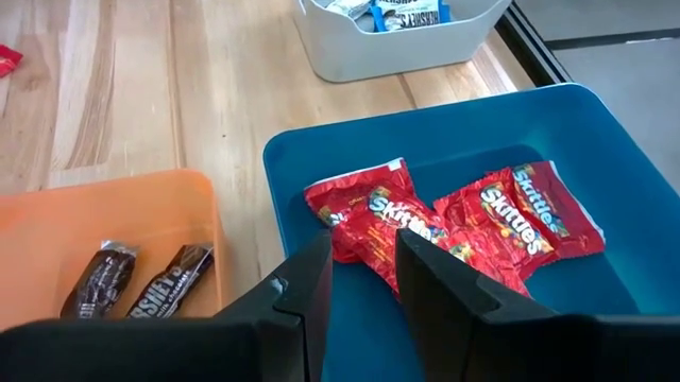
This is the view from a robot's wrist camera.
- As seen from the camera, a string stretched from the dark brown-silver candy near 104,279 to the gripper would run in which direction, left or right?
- Right.
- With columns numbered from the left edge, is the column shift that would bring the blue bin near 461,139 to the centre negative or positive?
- Negative.
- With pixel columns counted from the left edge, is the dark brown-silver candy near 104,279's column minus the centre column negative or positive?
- Negative.
